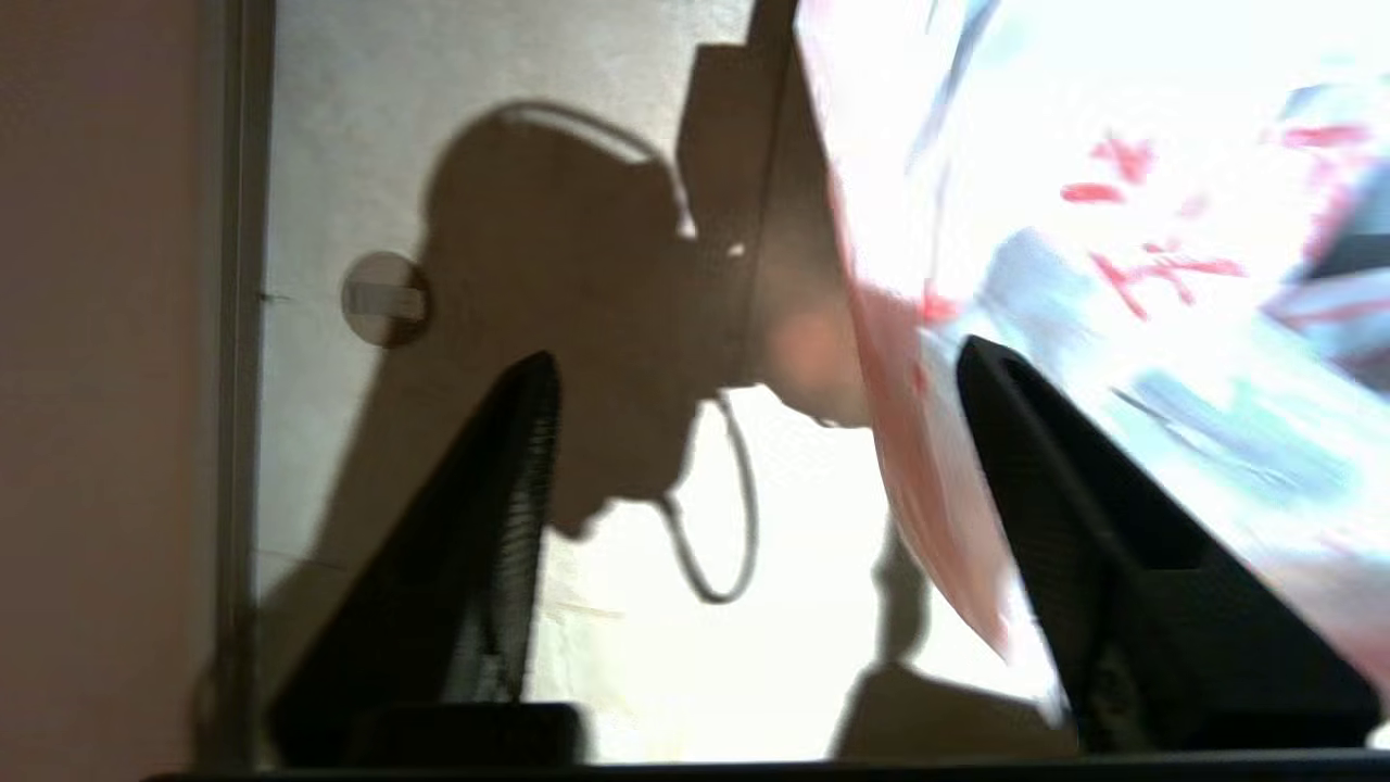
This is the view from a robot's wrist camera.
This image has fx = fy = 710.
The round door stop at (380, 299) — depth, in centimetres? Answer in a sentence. The camera sees the round door stop at (380, 299) at a depth of 45.8 cm.
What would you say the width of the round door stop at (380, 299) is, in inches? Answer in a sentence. The round door stop at (380, 299) measures 2.4 in across.
